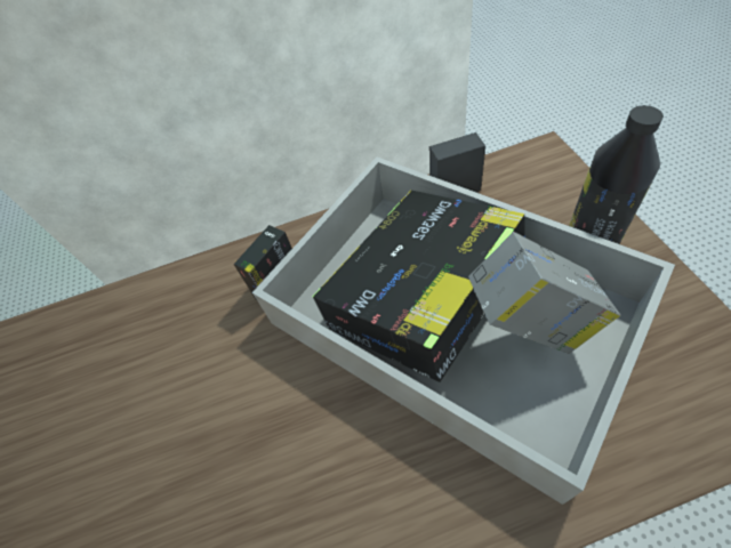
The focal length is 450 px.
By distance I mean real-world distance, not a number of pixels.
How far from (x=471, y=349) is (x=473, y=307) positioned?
0.249 ft

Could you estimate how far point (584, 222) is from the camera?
54.9 cm

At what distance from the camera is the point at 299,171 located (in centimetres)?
102.0

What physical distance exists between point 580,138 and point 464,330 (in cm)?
145.7

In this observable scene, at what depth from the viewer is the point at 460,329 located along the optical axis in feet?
1.519

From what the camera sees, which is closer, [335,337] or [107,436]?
[335,337]

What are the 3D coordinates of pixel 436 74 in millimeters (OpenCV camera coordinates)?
(149, -416, 943)

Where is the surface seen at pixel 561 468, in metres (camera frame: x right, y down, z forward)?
(0.164, 0.163, 0.379)

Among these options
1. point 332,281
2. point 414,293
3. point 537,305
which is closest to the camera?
point 537,305

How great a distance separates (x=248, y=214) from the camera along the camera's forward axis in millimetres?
1065

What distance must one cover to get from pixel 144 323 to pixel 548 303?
511 millimetres

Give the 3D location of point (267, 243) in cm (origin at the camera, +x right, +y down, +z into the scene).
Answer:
(-12.0, -3.7, 55.3)

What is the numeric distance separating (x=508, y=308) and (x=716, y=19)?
7.697 feet

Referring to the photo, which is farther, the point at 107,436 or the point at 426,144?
the point at 426,144

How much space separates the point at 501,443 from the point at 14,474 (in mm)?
542

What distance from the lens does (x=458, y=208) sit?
1.810ft

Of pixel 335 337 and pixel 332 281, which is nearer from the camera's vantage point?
pixel 335 337

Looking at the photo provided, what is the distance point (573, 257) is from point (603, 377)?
142 mm

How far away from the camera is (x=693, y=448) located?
17.37 inches

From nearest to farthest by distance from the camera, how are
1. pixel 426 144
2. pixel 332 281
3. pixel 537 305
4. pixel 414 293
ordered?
pixel 537 305
pixel 414 293
pixel 332 281
pixel 426 144

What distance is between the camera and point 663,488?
0.426 metres

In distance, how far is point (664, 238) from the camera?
1.352 meters

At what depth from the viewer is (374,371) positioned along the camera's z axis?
0.471 m
